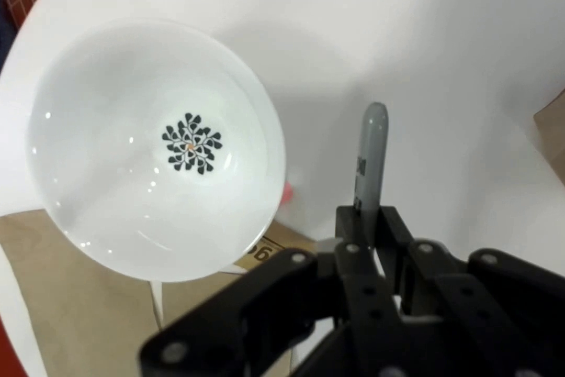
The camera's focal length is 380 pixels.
The bowl appears at a camera distance of 0.257 meters.
For the bowl, the width is 0.145 meters.
